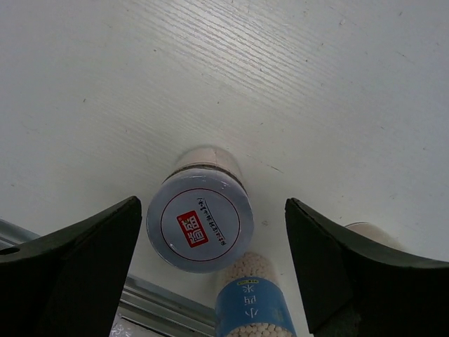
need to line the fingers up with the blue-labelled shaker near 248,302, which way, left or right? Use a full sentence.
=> The blue-labelled shaker near 248,302 lies to the gripper's right.
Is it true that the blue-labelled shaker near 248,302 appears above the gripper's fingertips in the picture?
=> No.
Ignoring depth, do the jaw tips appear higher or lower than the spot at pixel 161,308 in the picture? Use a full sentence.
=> The jaw tips are higher in the picture.
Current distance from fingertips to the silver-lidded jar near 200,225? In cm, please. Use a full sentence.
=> The distance from the fingertips to the silver-lidded jar near 200,225 is 1.5 cm.
